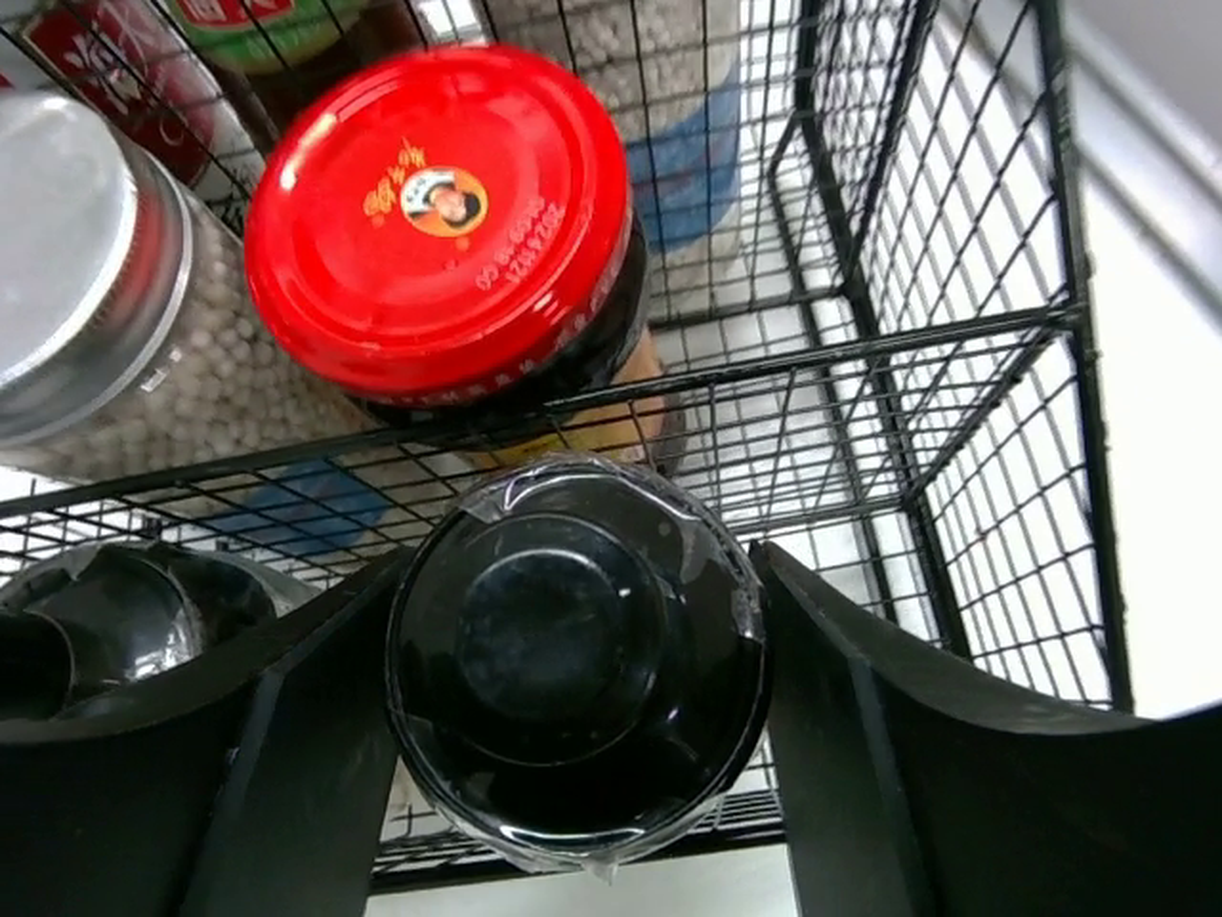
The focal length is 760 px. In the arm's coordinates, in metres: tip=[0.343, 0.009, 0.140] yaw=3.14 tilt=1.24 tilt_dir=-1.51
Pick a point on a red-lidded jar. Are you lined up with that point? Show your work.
Red-lidded jar: at (440, 220)
Spot straight below the gripper: (588, 561)
Offset right in the picture ≈ -0.012 m
Offset up in the picture ≈ 0.042 m
Picture right, in the arm's axes = (cos(yaw), sin(yaw)) = (cos(3.14), sin(3.14)) = (-1.000, 0.002)
Picture up, in the arm's axes = (-sin(yaw), cos(yaw)) = (-0.002, -1.000)
Move = offset right * picture right + offset up * picture up = -0.012 * (-1.000, 0.002) + 0.042 * (-0.002, -1.000) = (0.012, -0.042) m
Goal = tip + move = (0.343, 0.009) + (0.012, -0.042) = (0.355, -0.033) m
Length of the move = sqrt(0.012^2 + (-0.042)^2) = 0.044 m
Lined up (within 0.02 m)? 0.044 >= 0.02, so no
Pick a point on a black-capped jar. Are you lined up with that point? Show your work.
Black-capped jar: at (573, 660)
Spot straight below the gripper: (588, 561)
Offset right in the picture ≈ 0.007 m
Offset up in the picture ≈ -0.023 m
Picture right, in the arm's axes = (cos(yaw), sin(yaw)) = (cos(3.14), sin(3.14)) = (-1.000, 0.002)
Picture up, in the arm's axes = (-sin(yaw), cos(yaw)) = (-0.002, -1.000)
Move = offset right * picture right + offset up * picture up = 0.007 * (-1.000, 0.002) + (-0.023) * (-0.002, -1.000) = (-0.007, 0.023) m
Goal = tip + move = (0.343, 0.009) + (-0.007, 0.023) = (0.336, 0.032) m
Length of the move = sqrt((-0.007)^2 + 0.023^2) = 0.024 m
Lined up (within 0.02 m)? 0.024 >= 0.02, so no
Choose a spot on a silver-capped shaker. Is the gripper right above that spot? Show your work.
Silver-capped shaker: at (77, 268)
Spot straight below the gripper: (588, 561)
Offset right in the picture ≈ -0.060 m
Offset up in the picture ≈ 0.030 m
Picture right, in the arm's axes = (cos(yaw), sin(yaw)) = (cos(3.14), sin(3.14)) = (-1.000, 0.002)
Picture up, in the arm's axes = (-sin(yaw), cos(yaw)) = (-0.002, -1.000)
Move = offset right * picture right + offset up * picture up = -0.060 * (-1.000, 0.002) + 0.030 * (-0.002, -1.000) = (0.060, -0.030) m
Goal = tip + move = (0.343, 0.009) + (0.060, -0.030) = (0.403, -0.021) m
Length of the move = sqrt(0.060^2 + (-0.030)^2) = 0.067 m
Lined up (within 0.02 m)? 0.067 >= 0.02, so no
